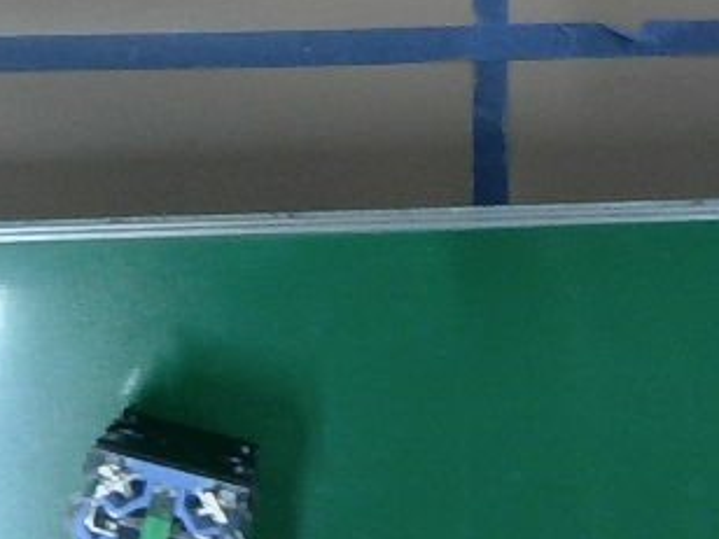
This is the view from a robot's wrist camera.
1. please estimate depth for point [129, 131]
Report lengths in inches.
11.9 inches
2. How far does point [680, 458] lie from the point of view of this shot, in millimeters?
243 millimeters
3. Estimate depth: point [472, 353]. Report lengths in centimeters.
24.0 centimeters
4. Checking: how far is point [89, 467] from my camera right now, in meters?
0.230 meters
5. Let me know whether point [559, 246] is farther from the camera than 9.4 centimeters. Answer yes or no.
yes
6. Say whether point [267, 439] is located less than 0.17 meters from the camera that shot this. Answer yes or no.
no
